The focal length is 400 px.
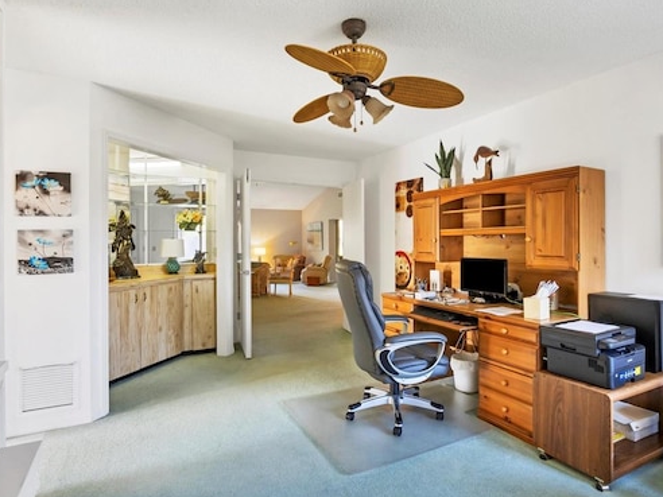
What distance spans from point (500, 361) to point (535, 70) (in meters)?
2.07

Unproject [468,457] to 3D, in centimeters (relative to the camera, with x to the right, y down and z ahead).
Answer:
(84, 127, 243)

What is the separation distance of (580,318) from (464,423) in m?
1.10

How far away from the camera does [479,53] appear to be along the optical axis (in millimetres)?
2509

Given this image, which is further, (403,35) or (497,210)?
(497,210)

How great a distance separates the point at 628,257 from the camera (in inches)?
104

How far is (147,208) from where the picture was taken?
17.0 feet

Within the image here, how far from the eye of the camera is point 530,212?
2.96 m

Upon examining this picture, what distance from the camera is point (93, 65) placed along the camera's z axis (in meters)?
2.79

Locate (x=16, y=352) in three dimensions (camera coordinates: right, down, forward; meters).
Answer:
(-2.19, 0.72, 2.95)

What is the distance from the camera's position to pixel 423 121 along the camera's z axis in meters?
3.97

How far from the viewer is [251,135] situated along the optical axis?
4617mm

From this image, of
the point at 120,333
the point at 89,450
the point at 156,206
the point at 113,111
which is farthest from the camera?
the point at 156,206

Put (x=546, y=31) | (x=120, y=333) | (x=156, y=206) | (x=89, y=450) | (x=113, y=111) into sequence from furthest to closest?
(x=156, y=206)
(x=120, y=333)
(x=113, y=111)
(x=89, y=450)
(x=546, y=31)

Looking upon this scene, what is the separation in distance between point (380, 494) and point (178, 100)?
10.9 feet

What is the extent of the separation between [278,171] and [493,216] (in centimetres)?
311

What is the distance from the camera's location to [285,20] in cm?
217

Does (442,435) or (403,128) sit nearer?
(442,435)

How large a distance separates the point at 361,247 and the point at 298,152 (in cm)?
156

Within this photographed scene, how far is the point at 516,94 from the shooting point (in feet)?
10.5

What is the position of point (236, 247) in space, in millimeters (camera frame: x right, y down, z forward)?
(-1165, -22, 5038)

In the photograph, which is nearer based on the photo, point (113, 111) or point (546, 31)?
point (546, 31)

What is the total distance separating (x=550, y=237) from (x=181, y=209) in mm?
4360
